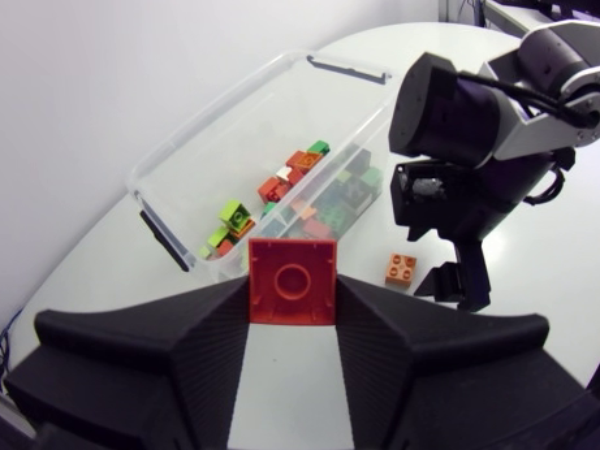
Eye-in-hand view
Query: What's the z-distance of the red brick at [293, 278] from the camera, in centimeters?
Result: 11 cm
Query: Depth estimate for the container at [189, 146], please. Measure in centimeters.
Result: 32 cm
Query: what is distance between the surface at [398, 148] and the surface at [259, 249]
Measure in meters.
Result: 0.12 m
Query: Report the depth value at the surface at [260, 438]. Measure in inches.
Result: 11 in
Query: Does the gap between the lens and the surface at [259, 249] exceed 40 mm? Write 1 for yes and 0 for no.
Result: 1
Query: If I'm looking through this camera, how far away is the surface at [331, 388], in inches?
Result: 11 in
